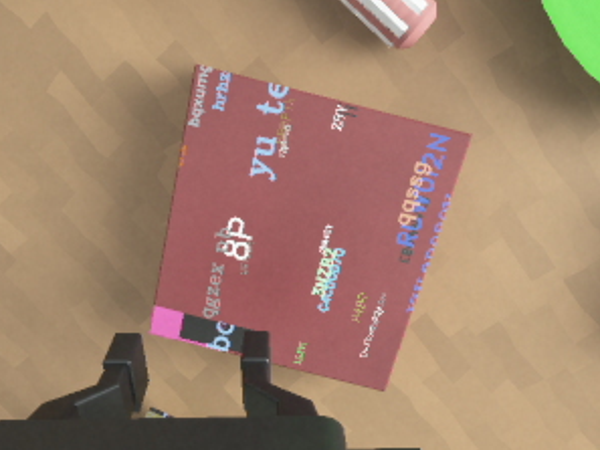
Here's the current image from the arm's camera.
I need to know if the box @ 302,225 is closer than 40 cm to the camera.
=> yes
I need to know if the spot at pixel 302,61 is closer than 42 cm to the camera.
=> yes
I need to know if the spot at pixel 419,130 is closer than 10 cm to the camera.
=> no
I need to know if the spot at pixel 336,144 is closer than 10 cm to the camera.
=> no
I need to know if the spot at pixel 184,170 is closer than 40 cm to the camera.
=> yes
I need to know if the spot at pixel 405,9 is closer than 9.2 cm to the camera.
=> no
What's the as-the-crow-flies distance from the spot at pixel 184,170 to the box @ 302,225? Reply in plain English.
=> The estimated distance from the box @ 302,225 to the spot at pixel 184,170 is 4.4 cm.
